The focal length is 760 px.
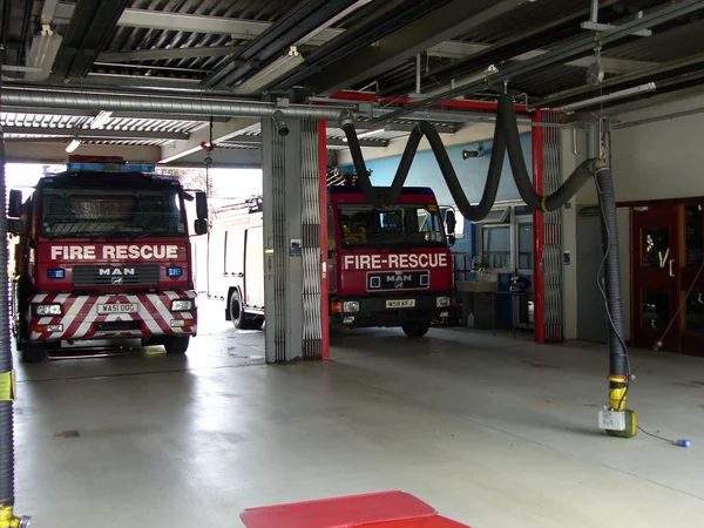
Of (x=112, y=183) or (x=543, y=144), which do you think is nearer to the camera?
(x=112, y=183)

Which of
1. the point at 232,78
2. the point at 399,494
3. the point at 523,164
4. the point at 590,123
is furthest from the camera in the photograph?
the point at 590,123

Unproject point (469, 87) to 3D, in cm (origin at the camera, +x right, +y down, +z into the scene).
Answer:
(126, -188, 814)

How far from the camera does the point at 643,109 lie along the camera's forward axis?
1113 cm

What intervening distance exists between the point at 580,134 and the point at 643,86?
3.63m

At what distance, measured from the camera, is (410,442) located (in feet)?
19.4

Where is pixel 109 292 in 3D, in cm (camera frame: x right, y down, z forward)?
(-311, 37, 980)

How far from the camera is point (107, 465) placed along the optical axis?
5398 millimetres

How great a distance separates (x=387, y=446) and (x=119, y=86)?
599cm

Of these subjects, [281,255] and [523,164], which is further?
[281,255]

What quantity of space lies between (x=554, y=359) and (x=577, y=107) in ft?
11.5

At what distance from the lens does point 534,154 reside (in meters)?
11.8

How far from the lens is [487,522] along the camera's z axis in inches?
165

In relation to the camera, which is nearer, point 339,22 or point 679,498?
point 679,498

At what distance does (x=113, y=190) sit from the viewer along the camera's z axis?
9.88 metres

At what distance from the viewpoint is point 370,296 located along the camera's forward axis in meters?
11.5

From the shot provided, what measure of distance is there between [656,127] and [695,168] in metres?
0.94

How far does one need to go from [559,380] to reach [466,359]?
1854 millimetres

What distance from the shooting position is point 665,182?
10812 mm

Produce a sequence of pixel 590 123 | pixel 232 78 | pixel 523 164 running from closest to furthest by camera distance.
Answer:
1. pixel 523 164
2. pixel 232 78
3. pixel 590 123

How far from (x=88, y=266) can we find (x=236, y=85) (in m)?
2.95

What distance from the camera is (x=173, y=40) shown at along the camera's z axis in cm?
853

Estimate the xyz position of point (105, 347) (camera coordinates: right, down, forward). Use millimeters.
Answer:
(-3917, 1330, 12102)
